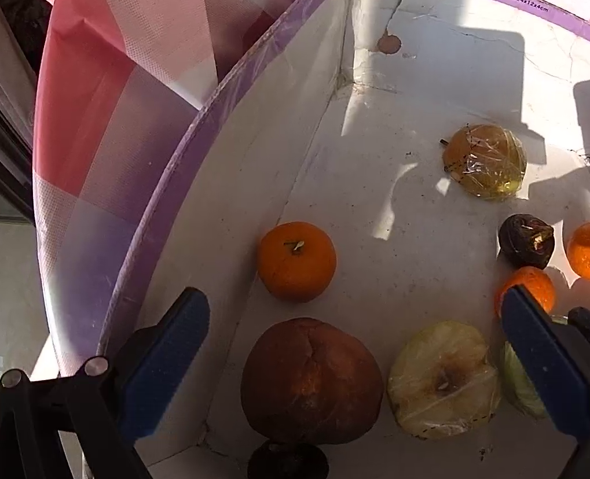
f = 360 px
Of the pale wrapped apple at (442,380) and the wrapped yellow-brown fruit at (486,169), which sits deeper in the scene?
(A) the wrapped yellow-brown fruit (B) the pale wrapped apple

A

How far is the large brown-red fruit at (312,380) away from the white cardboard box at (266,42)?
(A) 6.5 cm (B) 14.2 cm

B

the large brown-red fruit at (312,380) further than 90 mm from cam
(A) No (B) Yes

B

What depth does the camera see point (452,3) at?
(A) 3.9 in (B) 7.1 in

B

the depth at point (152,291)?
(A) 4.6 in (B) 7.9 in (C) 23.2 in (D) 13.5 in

A

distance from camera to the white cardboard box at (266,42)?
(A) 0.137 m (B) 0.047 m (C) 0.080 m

A

